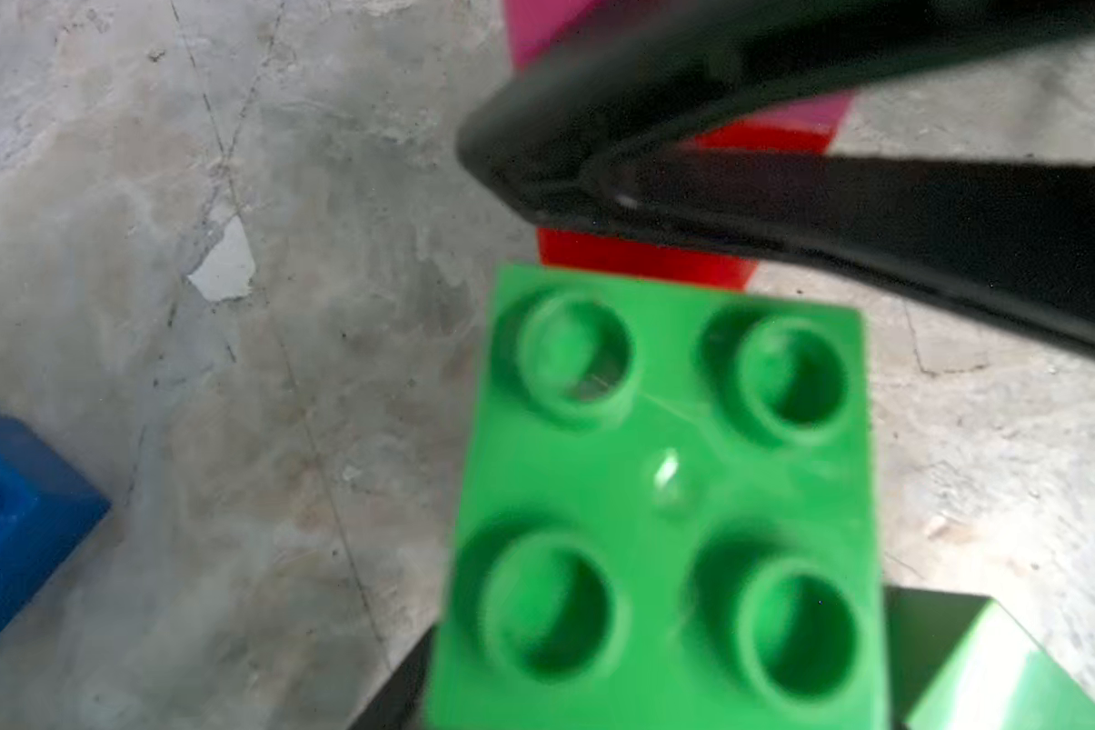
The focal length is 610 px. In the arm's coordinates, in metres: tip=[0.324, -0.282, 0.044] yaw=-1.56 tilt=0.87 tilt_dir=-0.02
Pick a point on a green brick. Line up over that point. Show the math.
Green brick: pixel (662, 517)
Going straight down, the gripper lands at: (626, 636)
Gap right in the image ≈ 0.000 m
Gap up in the image ≈ 0.013 m
Image right, in the arm's axes = (cos(yaw), sin(yaw)) = (cos(-1.56), sin(-1.56)) = (0.011, -1.000)
Image up, in the arm's axes = (-sin(yaw), cos(yaw)) = (1.000, 0.011)
Move = gap right × image right + gap up × image up = 0.000 × (0.011, -1.000) + 0.013 × (1.000, 0.011) = (0.013, 0.000) m
New position = tip + move = (0.324, -0.282) + (0.013, 0.000) = (0.337, -0.282) m
Length of the move = √(0.013² + 0.000²) = 0.013 m
Already lined up (within 0.02 m)? 0.013 < 0.02, so yes
